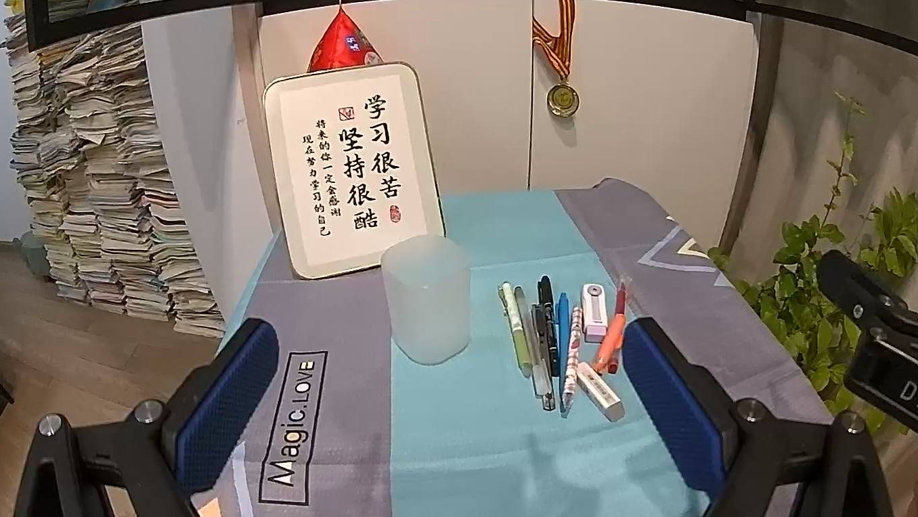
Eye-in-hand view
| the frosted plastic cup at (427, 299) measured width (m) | 0.07 |
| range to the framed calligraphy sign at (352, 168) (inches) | 19 |
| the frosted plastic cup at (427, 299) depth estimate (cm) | 32 |
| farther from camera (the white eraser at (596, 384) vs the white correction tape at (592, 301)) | white correction tape |
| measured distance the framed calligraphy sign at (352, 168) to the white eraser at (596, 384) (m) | 0.35 |
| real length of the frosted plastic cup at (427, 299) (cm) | 12 |
